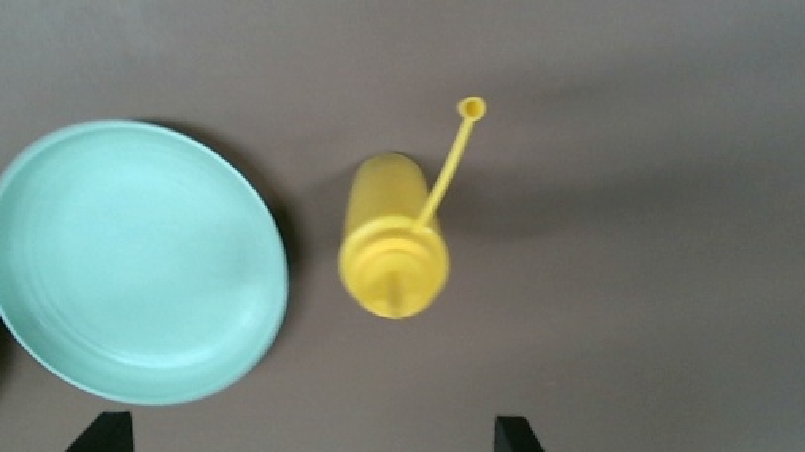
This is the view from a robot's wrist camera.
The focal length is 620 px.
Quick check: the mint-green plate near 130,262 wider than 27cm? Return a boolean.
False
